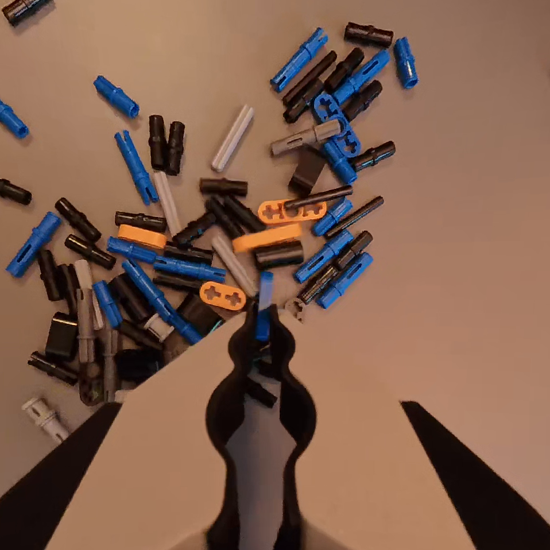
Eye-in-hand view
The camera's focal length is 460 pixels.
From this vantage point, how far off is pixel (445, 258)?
About 17.2 cm.
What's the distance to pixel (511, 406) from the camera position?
Maybe 16.7 cm.
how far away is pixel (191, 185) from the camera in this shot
The camera is 16.4 cm from pixel (191, 185).
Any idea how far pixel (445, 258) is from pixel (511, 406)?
Straight line: 6.0 cm.
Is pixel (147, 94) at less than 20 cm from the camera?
yes
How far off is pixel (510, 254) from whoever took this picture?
It's about 17.5 cm away.
